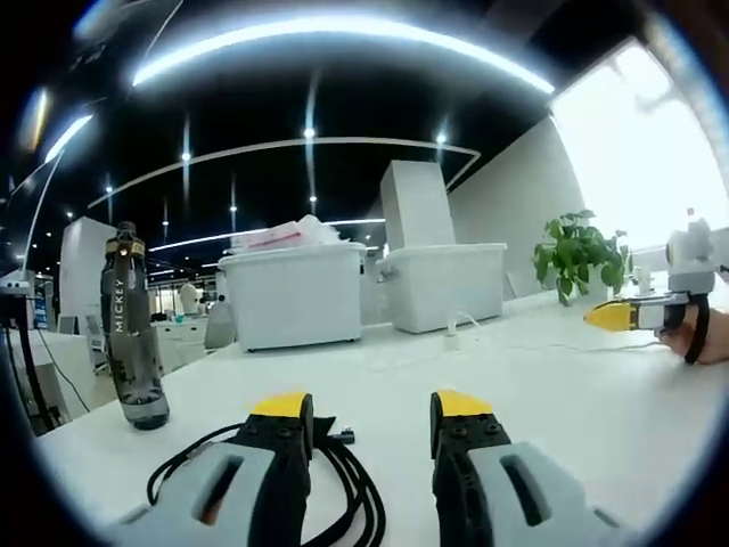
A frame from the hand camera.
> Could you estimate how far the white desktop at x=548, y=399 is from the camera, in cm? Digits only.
17.4
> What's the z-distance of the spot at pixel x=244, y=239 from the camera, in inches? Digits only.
27.6
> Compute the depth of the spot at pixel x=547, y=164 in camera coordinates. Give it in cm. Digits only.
201.2
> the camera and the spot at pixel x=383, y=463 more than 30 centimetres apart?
nope
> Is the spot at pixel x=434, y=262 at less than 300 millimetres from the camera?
nope
